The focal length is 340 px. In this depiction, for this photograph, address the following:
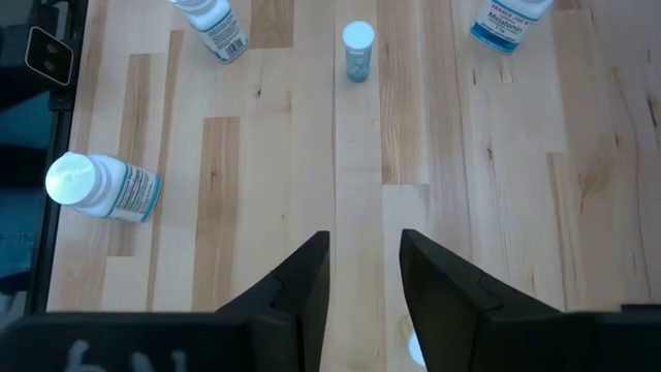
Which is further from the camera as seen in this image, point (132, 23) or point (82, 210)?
point (132, 23)

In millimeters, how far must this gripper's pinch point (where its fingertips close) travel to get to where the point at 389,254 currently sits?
203

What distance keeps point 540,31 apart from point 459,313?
1.211 feet

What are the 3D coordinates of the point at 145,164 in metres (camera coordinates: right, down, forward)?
(-0.190, -0.024, 0.334)

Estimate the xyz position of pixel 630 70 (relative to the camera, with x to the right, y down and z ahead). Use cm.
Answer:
(28.4, -11.3, 32.0)

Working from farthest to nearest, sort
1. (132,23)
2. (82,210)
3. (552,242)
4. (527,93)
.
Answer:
(132,23) → (527,93) → (552,242) → (82,210)

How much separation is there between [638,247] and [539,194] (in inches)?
3.64

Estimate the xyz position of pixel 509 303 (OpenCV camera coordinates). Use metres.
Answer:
(0.032, 0.021, 0.062)

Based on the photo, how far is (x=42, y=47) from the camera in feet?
1.031

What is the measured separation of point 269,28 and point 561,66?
29.7 centimetres

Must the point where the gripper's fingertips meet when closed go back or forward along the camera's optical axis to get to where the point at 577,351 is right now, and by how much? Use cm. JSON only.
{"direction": "back", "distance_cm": 7.0}

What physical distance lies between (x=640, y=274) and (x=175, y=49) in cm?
49.3

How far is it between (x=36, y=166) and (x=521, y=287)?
1.578ft

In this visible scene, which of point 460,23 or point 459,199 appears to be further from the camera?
point 460,23

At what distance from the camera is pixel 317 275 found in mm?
79

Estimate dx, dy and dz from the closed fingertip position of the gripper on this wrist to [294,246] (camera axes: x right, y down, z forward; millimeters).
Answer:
(-48, 35, 201)

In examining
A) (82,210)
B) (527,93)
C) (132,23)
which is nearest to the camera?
(82,210)

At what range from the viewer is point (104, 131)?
34.3 centimetres

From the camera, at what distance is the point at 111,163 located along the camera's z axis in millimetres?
268

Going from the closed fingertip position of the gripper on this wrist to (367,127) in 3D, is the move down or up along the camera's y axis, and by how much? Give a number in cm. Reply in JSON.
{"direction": "up", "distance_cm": 7.8}

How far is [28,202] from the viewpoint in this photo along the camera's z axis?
331mm

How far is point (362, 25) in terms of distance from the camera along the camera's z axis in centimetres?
27.9

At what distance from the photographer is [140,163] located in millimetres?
335

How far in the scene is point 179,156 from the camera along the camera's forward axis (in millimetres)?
333

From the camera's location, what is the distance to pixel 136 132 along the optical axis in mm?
341

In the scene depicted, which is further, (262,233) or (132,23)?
(132,23)

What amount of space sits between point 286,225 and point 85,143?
22.9cm
